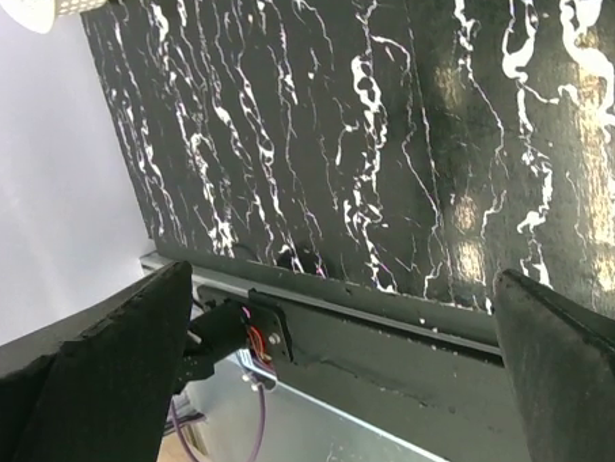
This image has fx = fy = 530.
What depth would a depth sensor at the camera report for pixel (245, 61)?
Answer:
20.3 inches
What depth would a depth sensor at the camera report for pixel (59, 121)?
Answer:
32.9 inches
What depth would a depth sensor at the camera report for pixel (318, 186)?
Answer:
19.6 inches
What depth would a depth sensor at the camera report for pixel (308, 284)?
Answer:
22.5 inches
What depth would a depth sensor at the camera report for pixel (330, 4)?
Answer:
16.0 inches
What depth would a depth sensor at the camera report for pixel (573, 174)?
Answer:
12.1 inches
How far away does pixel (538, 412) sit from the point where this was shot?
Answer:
4.4 inches
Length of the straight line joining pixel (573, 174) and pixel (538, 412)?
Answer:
9.3 inches
